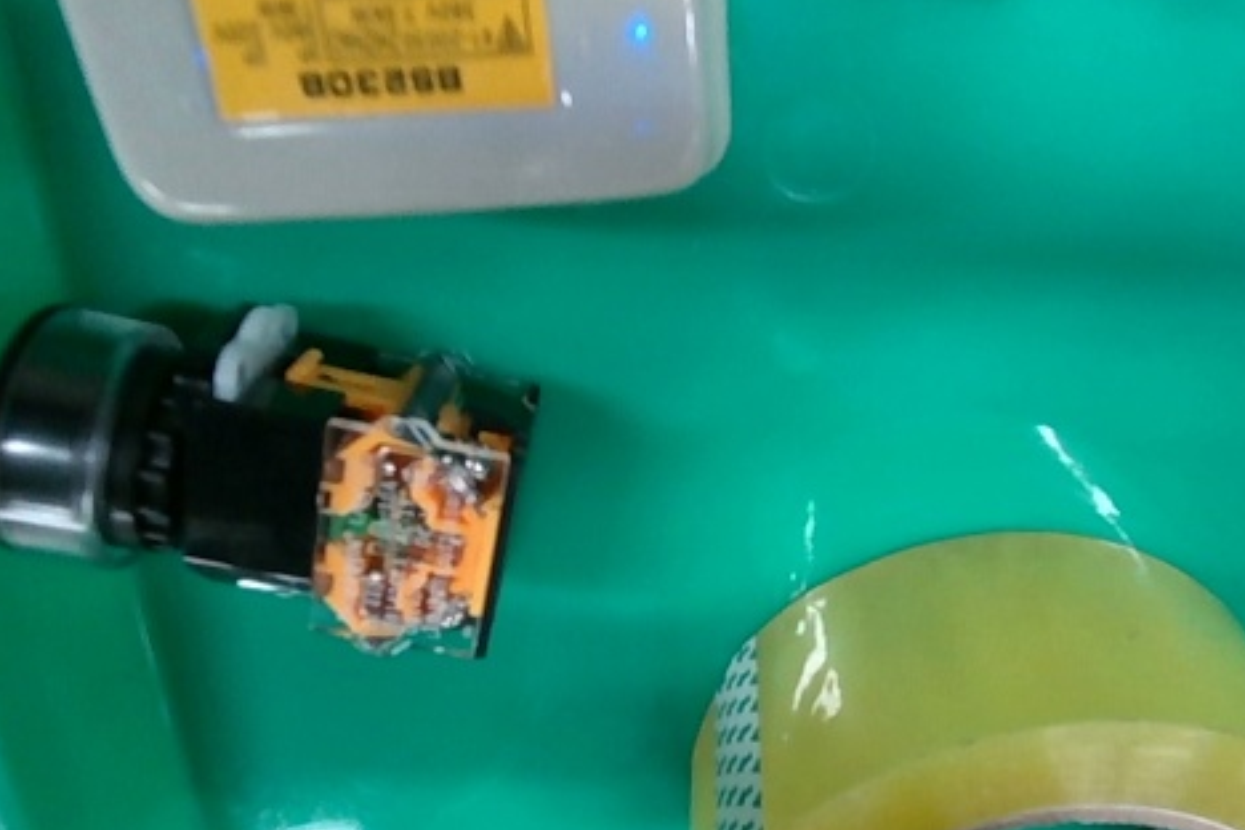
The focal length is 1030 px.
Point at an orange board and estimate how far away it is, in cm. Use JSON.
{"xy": [413, 525], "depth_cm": 13.7}
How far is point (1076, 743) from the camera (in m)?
0.132
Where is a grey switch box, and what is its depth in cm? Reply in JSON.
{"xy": [389, 22], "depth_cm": 8.7}
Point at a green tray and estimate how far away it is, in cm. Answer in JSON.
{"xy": [924, 267], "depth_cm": 15.0}
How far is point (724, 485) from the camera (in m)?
0.166
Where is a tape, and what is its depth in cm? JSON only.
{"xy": [1030, 743], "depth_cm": 13.3}
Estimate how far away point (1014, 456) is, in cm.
16.4
